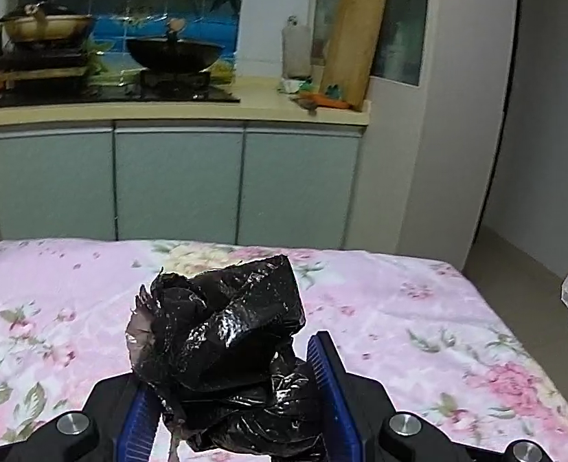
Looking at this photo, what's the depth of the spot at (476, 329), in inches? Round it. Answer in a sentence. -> In camera coordinates, the spot at (476, 329) has a depth of 18 in.
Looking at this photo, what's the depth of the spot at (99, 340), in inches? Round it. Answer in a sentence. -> In camera coordinates, the spot at (99, 340) has a depth of 14 in.
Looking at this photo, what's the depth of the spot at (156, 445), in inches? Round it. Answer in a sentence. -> In camera coordinates, the spot at (156, 445) has a depth of 11 in.
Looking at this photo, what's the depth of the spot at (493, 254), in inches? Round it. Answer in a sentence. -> In camera coordinates, the spot at (493, 254) has a depth of 92 in.
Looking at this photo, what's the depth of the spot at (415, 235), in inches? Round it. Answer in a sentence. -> In camera coordinates, the spot at (415, 235) has a depth of 46 in.
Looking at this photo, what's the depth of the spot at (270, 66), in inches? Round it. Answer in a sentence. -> In camera coordinates, the spot at (270, 66) has a depth of 65 in.
